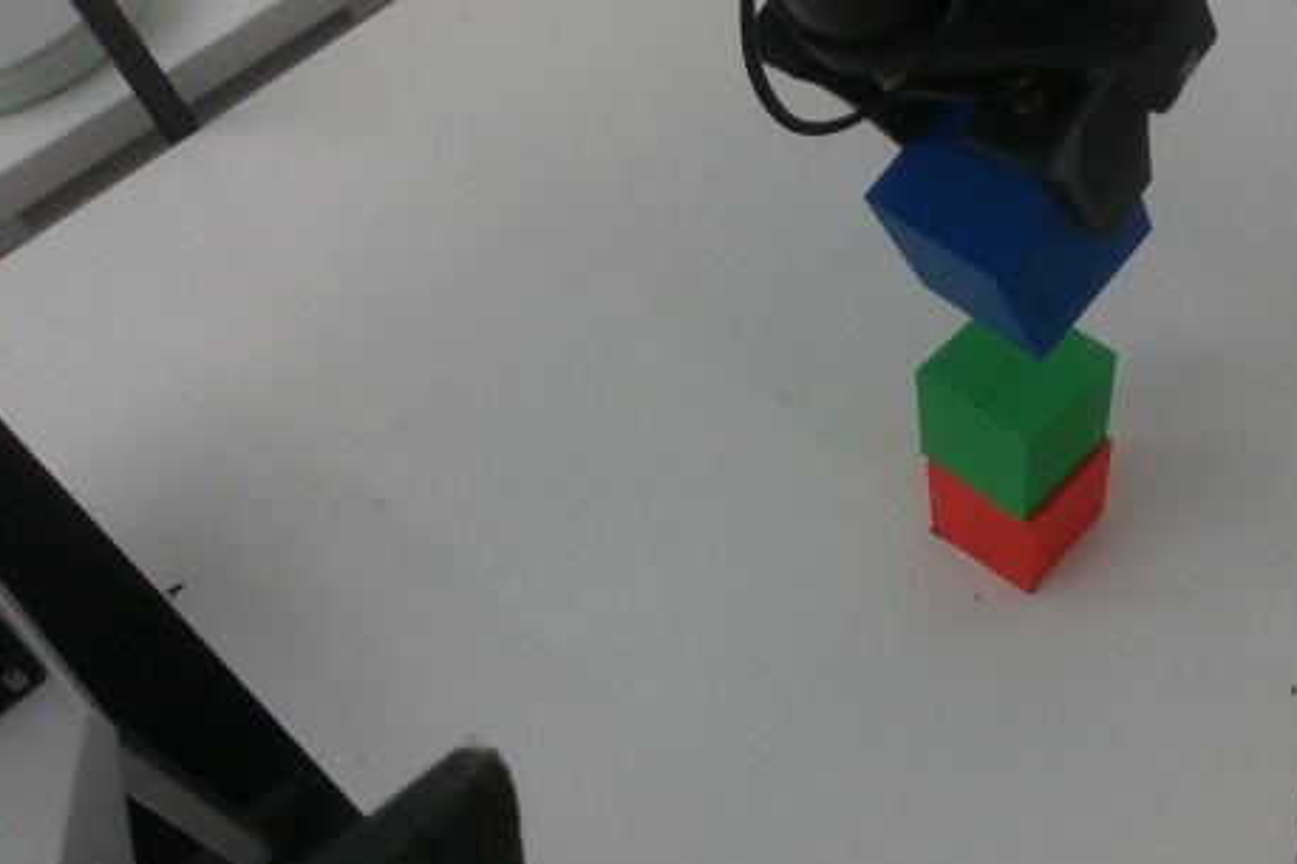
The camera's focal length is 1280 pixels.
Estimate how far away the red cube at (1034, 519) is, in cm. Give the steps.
True size ≈ 6.7 cm
Opposite edges: (935, 532), (1104, 510)
Size in pixels = sqrt((1104 - 935)^2 + (532 - 510)^2) = 170 px
Depth = focal length * true size / size in pixels = 1280 * 6.7 / 170 = 50.4 cm
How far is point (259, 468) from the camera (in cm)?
56.7
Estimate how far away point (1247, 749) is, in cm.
45.7
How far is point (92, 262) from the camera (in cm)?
65.0
